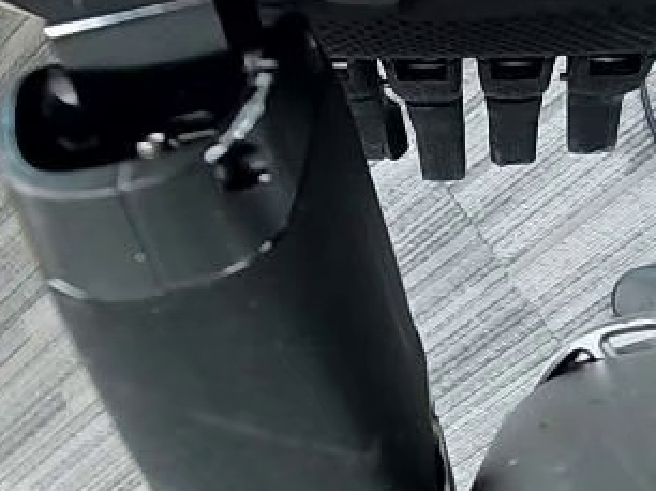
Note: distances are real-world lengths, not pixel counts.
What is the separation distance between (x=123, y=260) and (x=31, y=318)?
0.781 m

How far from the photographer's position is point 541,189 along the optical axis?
0.514 metres

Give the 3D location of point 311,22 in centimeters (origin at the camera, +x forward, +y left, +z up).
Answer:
(6.8, 0.1, 2.3)

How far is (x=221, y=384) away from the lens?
7.2cm

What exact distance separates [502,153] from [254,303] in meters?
0.090

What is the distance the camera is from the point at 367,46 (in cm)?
7.5

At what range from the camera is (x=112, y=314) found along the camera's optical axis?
6.9cm

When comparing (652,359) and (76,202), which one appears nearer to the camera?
(76,202)

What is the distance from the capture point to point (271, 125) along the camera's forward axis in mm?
62

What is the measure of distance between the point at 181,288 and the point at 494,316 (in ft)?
1.637

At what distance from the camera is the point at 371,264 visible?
0.074 metres

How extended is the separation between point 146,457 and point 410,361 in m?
0.032

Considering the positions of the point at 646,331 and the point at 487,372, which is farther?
the point at 487,372

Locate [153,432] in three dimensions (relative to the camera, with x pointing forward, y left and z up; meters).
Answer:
(0.078, 0.019, -0.021)

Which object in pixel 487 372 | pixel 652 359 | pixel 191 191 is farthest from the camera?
pixel 487 372

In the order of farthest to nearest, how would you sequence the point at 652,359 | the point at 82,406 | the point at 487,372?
1. the point at 82,406
2. the point at 487,372
3. the point at 652,359

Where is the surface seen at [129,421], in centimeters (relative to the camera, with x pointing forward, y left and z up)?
(7.8, 2.1, -1.9)

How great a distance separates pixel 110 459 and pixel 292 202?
738 millimetres

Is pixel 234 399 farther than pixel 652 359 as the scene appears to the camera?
No

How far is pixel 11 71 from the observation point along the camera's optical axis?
0.786m

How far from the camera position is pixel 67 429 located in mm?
761

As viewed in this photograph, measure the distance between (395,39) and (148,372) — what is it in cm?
4.4

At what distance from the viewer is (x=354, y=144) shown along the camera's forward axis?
0.072 m
